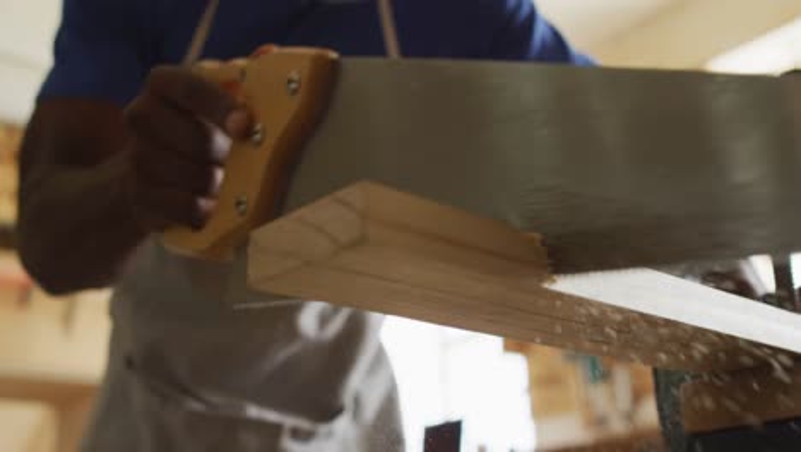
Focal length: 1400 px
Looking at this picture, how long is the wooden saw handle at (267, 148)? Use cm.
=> 12.5 centimetres
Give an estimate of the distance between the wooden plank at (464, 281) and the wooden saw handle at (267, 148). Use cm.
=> 14.3 centimetres
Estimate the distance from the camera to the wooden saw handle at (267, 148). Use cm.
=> 75.7 centimetres
